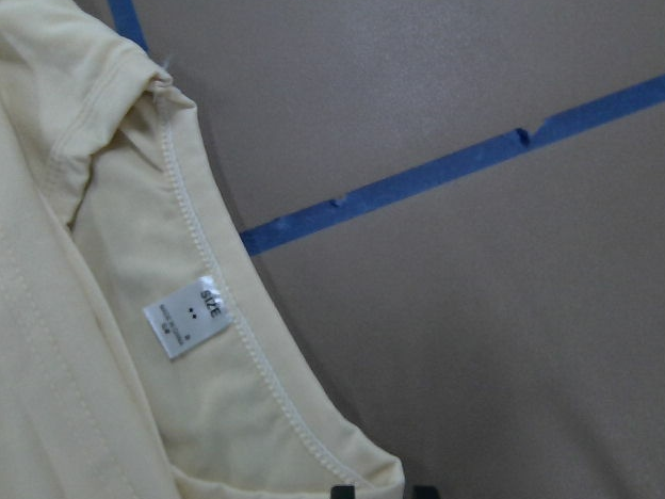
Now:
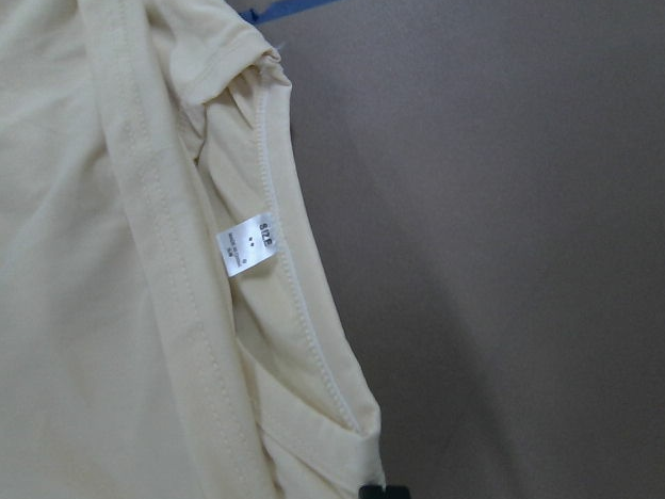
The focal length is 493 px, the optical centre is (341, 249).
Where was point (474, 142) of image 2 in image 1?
out of view
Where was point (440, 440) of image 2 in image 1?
out of view
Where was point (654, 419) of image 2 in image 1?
out of view
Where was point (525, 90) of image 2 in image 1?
out of view
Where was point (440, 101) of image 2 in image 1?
out of view
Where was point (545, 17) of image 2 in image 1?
out of view
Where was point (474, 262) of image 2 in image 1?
out of view
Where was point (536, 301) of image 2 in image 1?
out of view
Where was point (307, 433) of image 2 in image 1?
out of view
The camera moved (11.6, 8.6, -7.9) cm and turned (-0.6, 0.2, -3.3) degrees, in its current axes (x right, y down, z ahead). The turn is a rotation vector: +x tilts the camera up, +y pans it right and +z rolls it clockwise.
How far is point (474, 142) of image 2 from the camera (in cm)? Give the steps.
Same point in image 1: out of view, so can't triangulate
Estimated depth ~ 24.5 cm
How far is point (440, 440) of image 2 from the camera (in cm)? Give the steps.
Same point in image 1: out of view, so can't triangulate
Estimated depth ~ 21.9 cm
